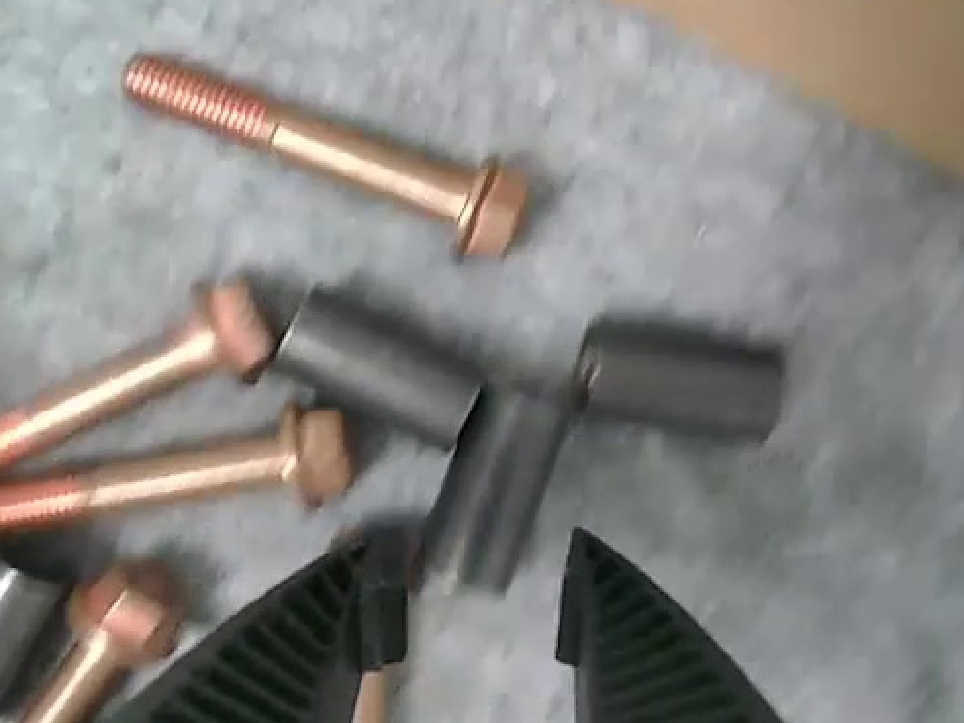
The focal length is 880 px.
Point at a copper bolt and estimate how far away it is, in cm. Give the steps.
Pixel: (481, 200)
Edge pixels: (159, 57), (515, 224)
Size in pixels = sqrt((515 - 159)^2 + (224 - 57)^2) = 393 px
Real size: about 7.1 cm
Distance from the camera = focal length * real size / size in pixels = 880 * 7.1 / 393 = 15.9 cm
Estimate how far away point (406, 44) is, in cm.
16.6
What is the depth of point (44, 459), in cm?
16.5
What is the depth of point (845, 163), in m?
0.170
